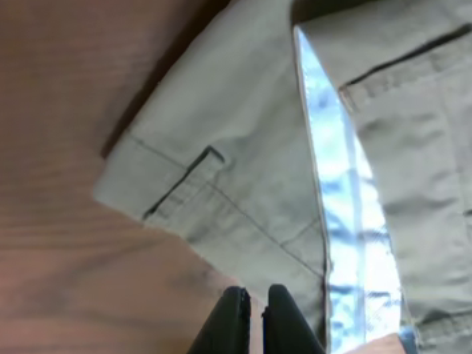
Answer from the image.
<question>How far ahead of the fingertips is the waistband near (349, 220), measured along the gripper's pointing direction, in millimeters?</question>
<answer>101 millimeters</answer>
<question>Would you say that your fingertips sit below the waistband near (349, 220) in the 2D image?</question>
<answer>yes</answer>
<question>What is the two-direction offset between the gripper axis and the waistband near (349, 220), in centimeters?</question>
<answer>right 4.9 centimeters, then down 4.7 centimeters</answer>
